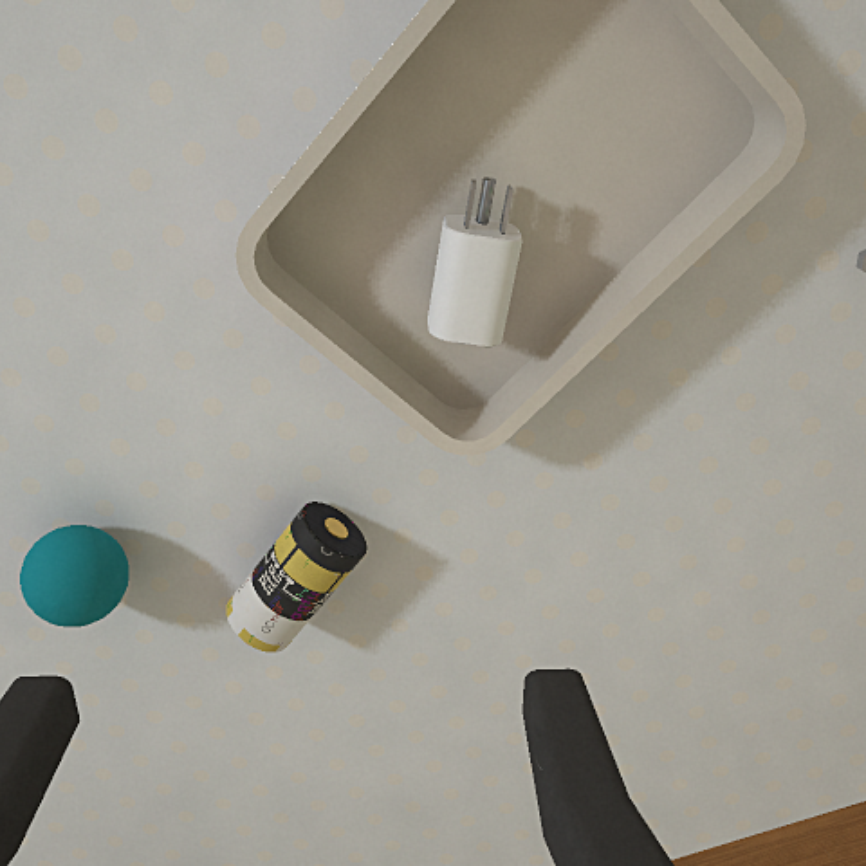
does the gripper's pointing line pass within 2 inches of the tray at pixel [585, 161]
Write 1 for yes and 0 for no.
0
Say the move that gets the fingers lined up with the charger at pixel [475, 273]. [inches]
You'd go 1.5 inches to the right and 0.4 inches up.
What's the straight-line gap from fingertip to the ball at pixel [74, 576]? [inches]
10.0 inches.
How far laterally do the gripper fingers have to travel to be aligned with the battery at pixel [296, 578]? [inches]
Best guess: 1.2 inches to the left.
